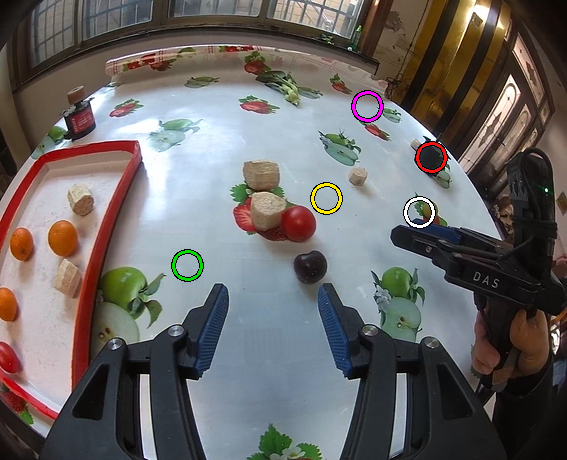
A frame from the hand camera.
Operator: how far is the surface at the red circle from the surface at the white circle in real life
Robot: Roughly 164 millimeters.
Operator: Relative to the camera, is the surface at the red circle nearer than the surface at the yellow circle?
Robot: No.
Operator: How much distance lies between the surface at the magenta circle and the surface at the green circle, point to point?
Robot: Roughly 631 millimeters.
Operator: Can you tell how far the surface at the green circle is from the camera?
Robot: Roughly 174 millimeters.
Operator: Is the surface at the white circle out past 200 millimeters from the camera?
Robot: Yes.
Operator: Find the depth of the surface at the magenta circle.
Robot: Roughly 519 millimeters.
